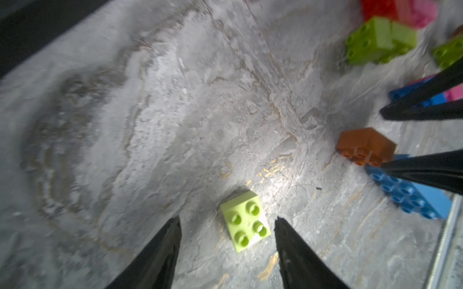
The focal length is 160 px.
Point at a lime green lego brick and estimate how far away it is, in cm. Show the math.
Pixel: (245, 220)
Edges: (227, 228), (264, 213)
Size in pixels = √((264 − 227)² + (228 − 213)²) = 40 px
Physical size ≈ 3.1 cm
Depth = focal length × physical size ÷ size in pixels = 160 × 3.1 ÷ 40 = 12.4 cm
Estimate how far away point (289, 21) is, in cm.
17.3
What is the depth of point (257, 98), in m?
0.159
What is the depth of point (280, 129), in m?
0.161
